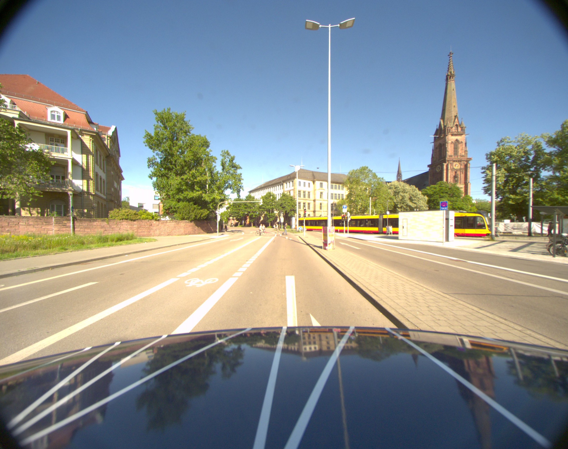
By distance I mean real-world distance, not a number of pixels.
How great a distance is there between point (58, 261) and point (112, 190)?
40385mm

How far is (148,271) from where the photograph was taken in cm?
772

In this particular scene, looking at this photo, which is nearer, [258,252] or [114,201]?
[258,252]

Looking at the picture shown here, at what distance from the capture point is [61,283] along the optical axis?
640 cm

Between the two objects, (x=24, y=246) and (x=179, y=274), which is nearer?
(x=179, y=274)

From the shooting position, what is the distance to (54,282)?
21.5 ft

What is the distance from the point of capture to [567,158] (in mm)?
33887

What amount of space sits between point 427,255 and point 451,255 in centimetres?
146

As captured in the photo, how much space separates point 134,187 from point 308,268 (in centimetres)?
8906

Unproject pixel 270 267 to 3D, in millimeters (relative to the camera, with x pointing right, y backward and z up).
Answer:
(-576, -7933, -1622)

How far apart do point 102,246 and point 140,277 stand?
10.5m

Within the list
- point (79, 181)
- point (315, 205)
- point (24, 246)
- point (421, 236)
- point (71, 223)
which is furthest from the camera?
point (315, 205)

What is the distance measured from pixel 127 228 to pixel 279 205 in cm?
4880

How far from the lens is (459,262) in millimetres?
9115

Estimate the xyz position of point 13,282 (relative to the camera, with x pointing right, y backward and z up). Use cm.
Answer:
(-888, -653, -183)

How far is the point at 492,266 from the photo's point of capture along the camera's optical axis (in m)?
8.20

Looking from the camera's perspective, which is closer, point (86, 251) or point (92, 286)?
point (92, 286)

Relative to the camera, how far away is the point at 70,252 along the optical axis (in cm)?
1147

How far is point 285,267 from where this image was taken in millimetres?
7835

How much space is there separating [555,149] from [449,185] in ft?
132

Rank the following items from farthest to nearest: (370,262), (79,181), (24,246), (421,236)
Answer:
(79,181)
(421,236)
(24,246)
(370,262)

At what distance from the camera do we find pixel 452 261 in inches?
368

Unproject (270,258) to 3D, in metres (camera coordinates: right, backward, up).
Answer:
(-0.76, -10.21, -1.61)
